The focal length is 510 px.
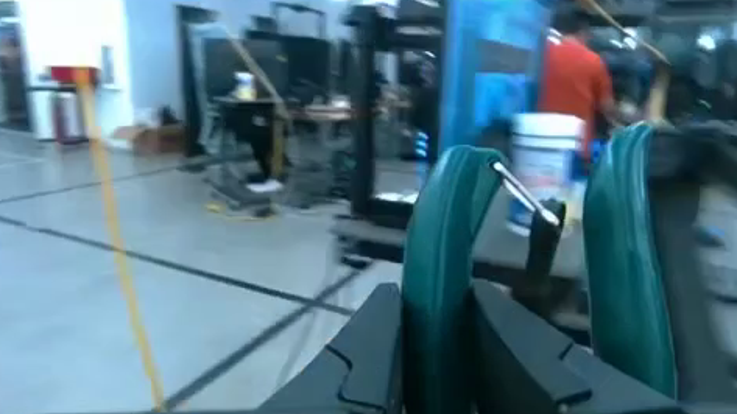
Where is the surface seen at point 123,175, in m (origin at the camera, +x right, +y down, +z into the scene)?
(-2.580, -0.336, 5.367)

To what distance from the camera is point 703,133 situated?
0.439 metres

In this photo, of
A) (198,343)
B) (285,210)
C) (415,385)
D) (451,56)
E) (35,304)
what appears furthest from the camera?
(285,210)

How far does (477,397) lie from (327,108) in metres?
4.869

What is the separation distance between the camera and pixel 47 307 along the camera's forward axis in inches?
104.48

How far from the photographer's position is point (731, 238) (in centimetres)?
108.3

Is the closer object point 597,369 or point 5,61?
point 597,369

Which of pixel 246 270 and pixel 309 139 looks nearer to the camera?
pixel 246 270

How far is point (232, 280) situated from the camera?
3027mm

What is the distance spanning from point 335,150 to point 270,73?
942 mm

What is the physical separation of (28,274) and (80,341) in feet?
3.375

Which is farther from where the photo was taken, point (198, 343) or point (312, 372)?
point (198, 343)

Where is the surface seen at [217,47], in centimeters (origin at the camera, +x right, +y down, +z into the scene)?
(-133.3, -141.0, 449.1)

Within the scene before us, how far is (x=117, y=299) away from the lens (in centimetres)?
276.9

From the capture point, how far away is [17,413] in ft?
6.122

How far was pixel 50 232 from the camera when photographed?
12.228 ft

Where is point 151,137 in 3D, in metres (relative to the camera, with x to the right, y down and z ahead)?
(-2.571, -0.823, 6.045)

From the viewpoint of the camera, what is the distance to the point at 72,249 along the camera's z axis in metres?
3.464

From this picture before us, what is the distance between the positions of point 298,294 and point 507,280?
216.7cm

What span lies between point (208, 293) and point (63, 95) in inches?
184.24

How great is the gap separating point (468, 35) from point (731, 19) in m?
5.122

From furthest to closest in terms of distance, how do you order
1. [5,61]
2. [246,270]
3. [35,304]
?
[5,61]
[246,270]
[35,304]

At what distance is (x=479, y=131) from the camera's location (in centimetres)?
87.3
